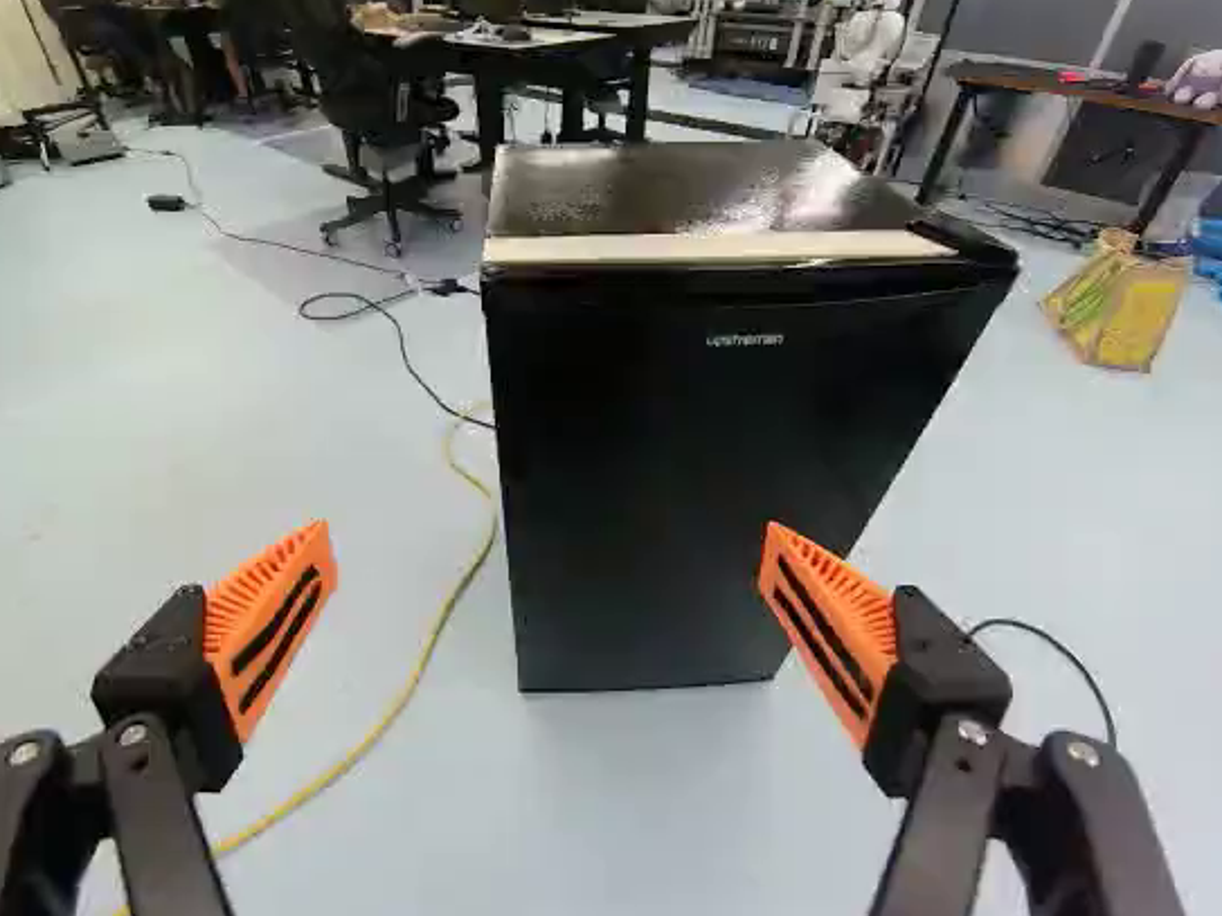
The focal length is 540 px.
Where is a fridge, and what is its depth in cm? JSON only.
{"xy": [707, 480], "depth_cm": 59.7}
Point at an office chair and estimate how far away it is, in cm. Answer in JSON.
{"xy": [370, 64], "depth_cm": 177.7}
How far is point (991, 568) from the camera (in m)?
1.14
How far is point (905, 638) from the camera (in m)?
0.12
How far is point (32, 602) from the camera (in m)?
1.07
